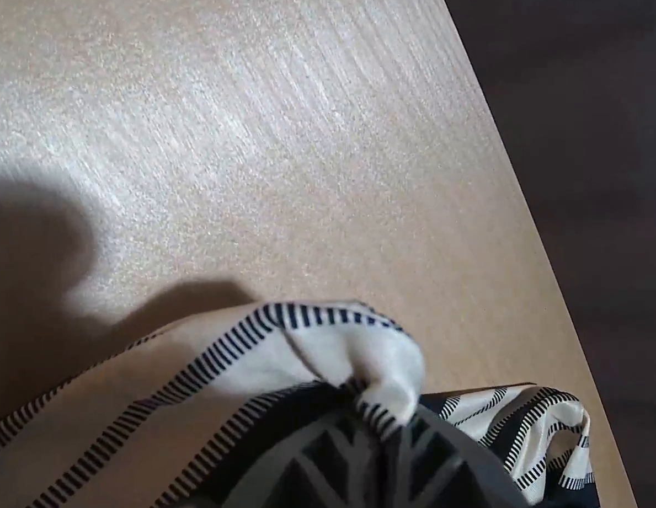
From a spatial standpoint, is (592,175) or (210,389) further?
(592,175)

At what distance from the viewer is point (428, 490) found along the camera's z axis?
0.09m

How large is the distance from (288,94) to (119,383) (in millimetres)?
109

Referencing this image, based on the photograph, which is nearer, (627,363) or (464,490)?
(464,490)

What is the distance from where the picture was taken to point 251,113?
18.0cm

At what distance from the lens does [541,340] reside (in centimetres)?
25.8

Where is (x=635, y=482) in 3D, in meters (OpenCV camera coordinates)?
(0.642, 0.486, 1.021)

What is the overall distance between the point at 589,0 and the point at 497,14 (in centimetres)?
14.7

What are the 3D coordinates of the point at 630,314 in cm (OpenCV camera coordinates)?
(50.7, 10.2, 84.2)

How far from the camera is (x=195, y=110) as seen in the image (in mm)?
169

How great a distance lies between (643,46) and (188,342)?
2.351ft

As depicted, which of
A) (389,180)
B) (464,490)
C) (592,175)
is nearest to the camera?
(464,490)

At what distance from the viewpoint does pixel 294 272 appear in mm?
186

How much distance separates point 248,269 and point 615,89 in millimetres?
697

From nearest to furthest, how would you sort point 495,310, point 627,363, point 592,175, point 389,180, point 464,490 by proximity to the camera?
point 464,490 < point 389,180 < point 495,310 < point 592,175 < point 627,363

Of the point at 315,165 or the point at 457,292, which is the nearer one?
the point at 315,165

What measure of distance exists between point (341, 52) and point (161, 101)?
2.86 inches

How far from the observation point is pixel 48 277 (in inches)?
5.73

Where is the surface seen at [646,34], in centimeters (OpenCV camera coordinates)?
(39.9, -28.1, 61.4)

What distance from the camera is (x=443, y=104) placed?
0.23 m

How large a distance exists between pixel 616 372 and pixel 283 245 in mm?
947

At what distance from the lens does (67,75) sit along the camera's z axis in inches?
5.89

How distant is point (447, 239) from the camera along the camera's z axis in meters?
0.23
